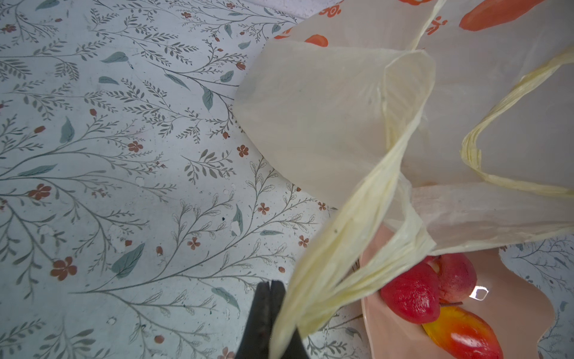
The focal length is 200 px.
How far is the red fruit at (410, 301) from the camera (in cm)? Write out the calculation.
Real span ≈ 5.4 cm
Edges: (395, 313), (438, 281)
Apparent span = √((438 - 395)² + (313 - 281)²) = 54 px
Distance from the camera = focal length × real span / apparent span = 200 × 5.4 / 54 = 20.0 cm
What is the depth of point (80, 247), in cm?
19.0
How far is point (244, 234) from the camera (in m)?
0.233
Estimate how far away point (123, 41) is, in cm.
28.8
